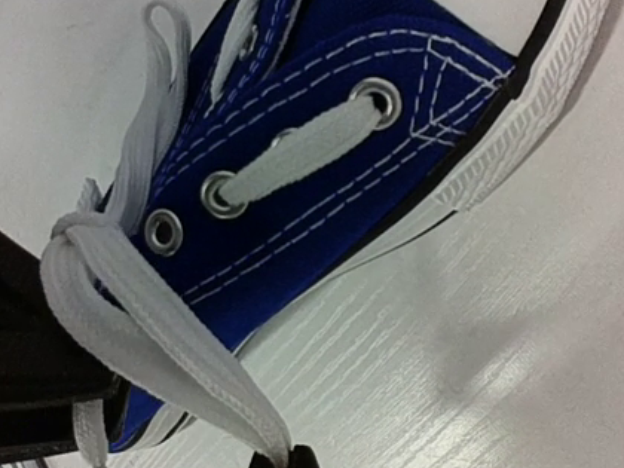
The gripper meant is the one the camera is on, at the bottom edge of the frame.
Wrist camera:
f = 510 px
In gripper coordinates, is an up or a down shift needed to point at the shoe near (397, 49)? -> up
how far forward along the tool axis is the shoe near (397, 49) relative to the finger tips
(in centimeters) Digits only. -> 2.8
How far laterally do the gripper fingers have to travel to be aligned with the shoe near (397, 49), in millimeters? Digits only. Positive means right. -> +17
